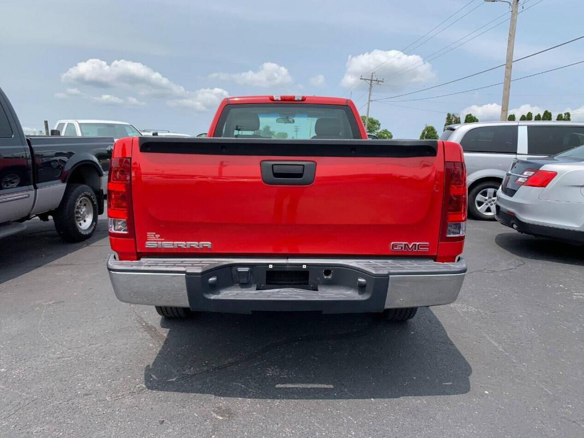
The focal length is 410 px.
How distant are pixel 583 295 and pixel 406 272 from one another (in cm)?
318

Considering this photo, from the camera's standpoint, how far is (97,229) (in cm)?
721

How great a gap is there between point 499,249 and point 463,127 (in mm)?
3106

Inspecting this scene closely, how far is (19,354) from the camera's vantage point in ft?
9.77

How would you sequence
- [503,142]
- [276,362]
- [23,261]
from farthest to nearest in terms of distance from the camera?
[503,142]
[23,261]
[276,362]

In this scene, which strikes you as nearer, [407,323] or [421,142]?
[421,142]

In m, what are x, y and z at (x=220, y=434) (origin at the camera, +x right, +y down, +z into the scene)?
(-0.38, 1.14, 2.20)

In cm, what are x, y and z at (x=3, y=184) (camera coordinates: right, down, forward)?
(-319, -38, 456)

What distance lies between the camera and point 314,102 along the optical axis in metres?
4.43

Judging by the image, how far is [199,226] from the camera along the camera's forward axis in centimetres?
244

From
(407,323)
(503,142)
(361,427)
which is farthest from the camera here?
(503,142)

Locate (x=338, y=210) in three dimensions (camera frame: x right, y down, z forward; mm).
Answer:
(270, -52, 2420)

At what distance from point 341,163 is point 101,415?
1.98m

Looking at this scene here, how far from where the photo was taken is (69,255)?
5.59 m

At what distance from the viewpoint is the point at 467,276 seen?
491 centimetres

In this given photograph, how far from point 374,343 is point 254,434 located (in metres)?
1.32

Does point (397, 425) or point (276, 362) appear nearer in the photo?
point (397, 425)

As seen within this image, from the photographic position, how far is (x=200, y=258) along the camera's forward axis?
8.14 feet

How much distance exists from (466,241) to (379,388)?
14.8 ft

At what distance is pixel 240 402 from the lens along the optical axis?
8.10ft

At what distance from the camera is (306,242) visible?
8.11ft

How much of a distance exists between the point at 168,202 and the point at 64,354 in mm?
1549
